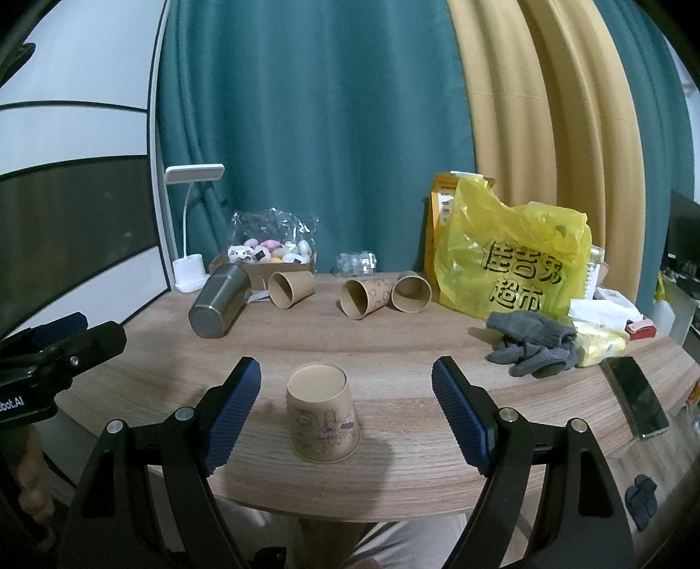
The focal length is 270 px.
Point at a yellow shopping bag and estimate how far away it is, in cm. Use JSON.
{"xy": [502, 258], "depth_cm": 43.5}
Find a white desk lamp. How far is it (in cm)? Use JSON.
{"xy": [190, 275], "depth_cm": 63.6}
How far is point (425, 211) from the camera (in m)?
0.609
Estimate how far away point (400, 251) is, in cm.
67.1
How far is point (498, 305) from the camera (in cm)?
42.0
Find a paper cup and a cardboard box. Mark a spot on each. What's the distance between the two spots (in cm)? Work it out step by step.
Paper cup: pixel (290, 283), depth ≈ 50.7 cm
Cardboard box: pixel (258, 273), depth ≈ 58.1 cm
Gap in the image plane ≈ 9.1 cm
Depth gap = 58.1 - 50.7 = 7.4 cm
Distance = sqrt(gap in the image plane^2 + depth gap^2) = sqrt(9.1^2 + 7.4^2) = 11.7 cm
